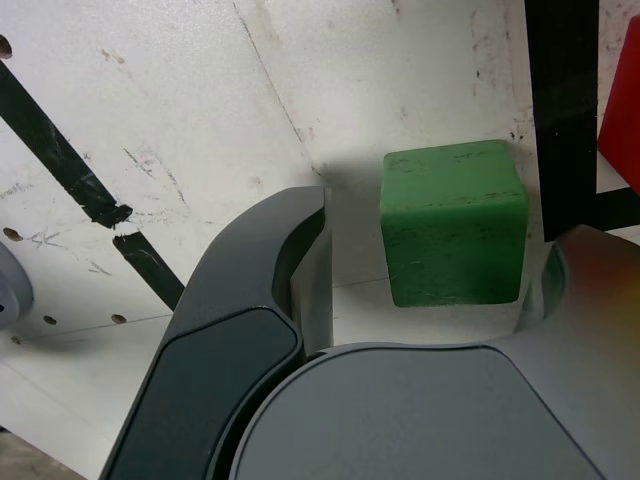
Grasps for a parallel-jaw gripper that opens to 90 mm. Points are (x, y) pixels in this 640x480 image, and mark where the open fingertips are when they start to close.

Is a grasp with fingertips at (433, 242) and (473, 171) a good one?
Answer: No

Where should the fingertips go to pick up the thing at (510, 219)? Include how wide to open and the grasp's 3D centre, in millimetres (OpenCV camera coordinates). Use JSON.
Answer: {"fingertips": [[356, 216], [537, 197]], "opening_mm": 62, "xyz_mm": [45, -12, 140]}

